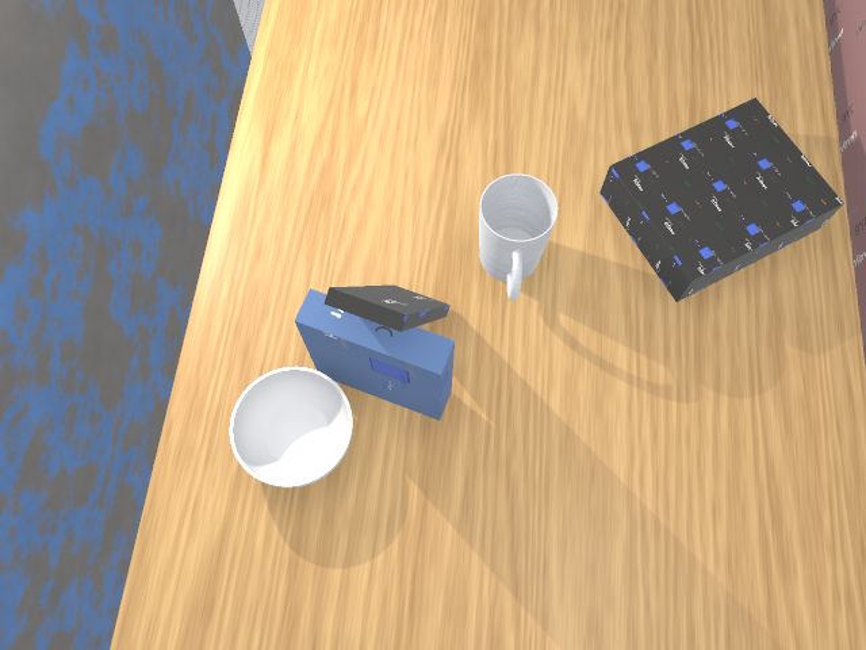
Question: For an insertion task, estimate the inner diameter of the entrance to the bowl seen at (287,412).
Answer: ~11 cm

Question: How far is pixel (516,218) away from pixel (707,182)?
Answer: ~21 cm

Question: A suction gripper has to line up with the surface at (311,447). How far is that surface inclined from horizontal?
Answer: ~0°

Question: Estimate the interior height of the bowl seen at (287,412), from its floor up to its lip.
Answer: ~4 cm

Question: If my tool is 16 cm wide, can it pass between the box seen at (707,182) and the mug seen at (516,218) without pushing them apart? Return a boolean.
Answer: False

